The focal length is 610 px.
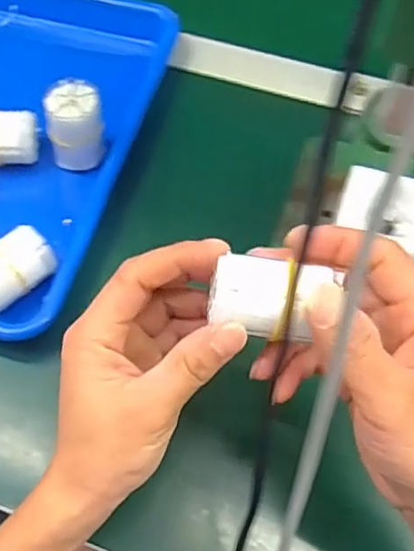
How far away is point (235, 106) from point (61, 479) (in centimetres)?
36.9

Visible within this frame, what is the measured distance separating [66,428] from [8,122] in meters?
0.273

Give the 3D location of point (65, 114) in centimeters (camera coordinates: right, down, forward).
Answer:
(-10.4, -11.4, 45.2)

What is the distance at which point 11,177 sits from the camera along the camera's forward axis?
0.491 meters

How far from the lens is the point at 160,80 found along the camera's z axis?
0.520 metres

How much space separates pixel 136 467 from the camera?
286 mm

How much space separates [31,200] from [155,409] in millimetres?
282

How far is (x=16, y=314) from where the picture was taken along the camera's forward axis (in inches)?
16.24

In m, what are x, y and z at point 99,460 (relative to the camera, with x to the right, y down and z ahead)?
(-0.052, 0.090, 0.282)

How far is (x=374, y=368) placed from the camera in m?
0.271

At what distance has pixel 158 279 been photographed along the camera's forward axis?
0.300 m

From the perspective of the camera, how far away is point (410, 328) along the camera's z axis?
0.964 ft

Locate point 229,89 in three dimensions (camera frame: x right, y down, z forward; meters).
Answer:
(0.015, -0.153, 0.550)

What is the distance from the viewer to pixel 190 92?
1.764 ft

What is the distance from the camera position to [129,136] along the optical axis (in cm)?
48.1
